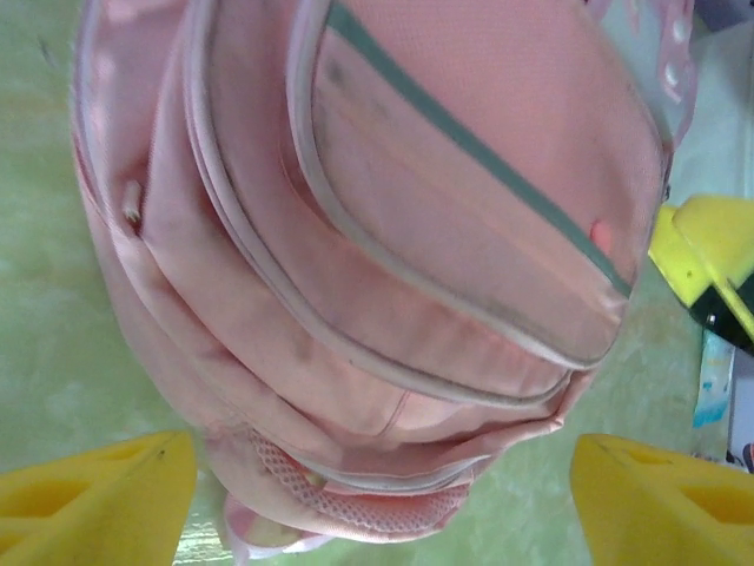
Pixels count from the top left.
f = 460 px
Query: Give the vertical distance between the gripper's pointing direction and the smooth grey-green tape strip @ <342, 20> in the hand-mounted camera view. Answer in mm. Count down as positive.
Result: -74
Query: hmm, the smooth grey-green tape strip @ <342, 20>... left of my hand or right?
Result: left
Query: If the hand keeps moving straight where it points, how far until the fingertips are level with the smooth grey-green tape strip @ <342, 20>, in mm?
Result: 87
